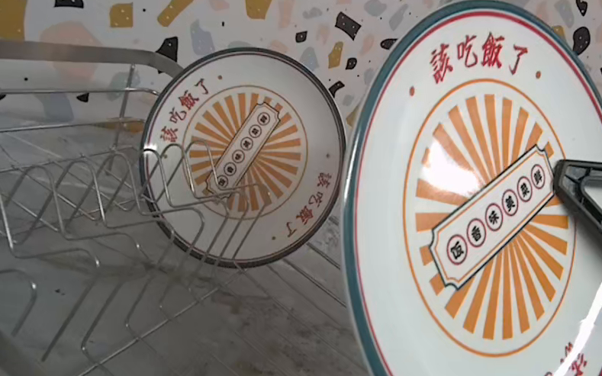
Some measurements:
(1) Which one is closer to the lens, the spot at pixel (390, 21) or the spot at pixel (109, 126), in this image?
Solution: The spot at pixel (109, 126) is the nearer one.
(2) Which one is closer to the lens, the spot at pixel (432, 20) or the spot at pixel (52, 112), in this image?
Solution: The spot at pixel (432, 20) is the nearer one.
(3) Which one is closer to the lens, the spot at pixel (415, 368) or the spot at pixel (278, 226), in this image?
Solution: The spot at pixel (415, 368) is the nearer one.
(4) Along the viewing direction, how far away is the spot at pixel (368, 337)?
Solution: 16.1 centimeters from the camera.
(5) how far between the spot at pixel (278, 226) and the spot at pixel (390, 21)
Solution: I get 48.0 centimeters.
